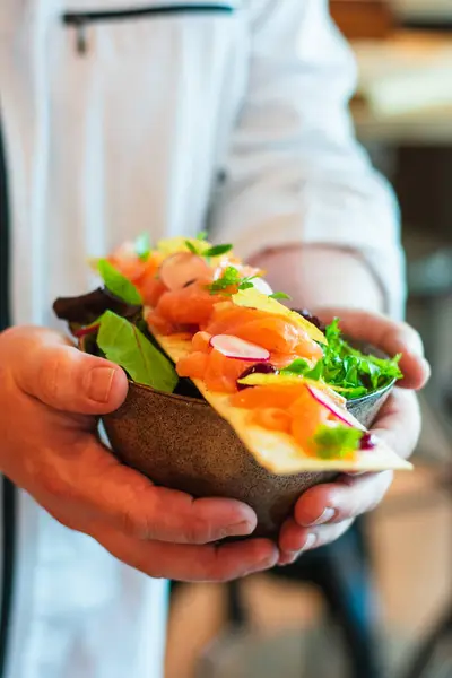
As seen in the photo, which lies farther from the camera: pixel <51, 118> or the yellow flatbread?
pixel <51, 118>
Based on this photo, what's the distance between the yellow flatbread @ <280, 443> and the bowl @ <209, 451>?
6.9cm
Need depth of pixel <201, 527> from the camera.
66.2cm
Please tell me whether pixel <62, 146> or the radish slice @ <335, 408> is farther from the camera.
pixel <62, 146>
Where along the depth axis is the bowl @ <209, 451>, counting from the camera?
64.1cm
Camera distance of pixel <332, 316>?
76.8cm
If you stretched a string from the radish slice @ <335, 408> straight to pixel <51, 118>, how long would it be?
43.3cm
